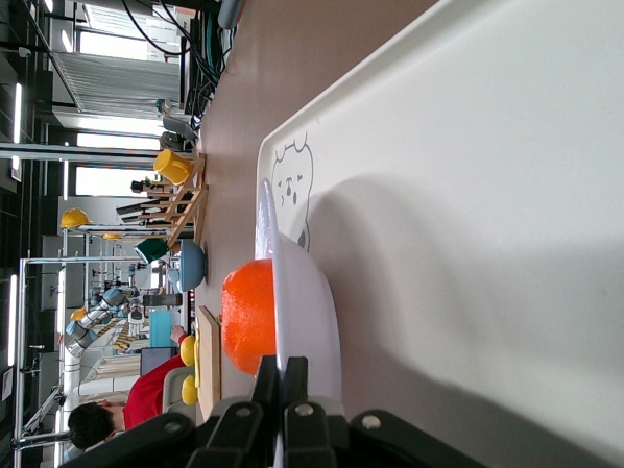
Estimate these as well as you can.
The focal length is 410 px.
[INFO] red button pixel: no red button in view
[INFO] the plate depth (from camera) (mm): 192
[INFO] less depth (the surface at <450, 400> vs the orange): surface at <450, 400>
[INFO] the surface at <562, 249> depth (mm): 110
